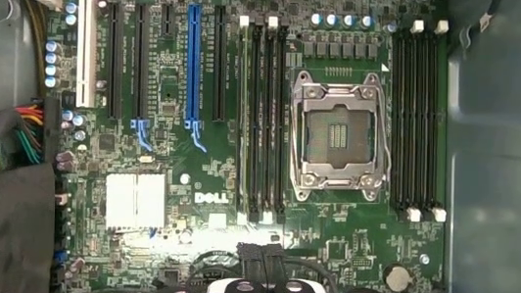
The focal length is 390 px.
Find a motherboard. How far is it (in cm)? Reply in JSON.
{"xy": [253, 98], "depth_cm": 31.0}
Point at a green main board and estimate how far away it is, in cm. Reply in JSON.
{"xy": [355, 234], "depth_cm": 31.4}
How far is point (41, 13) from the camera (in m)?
0.29
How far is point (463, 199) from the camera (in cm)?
29.6
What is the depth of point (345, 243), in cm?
31.3
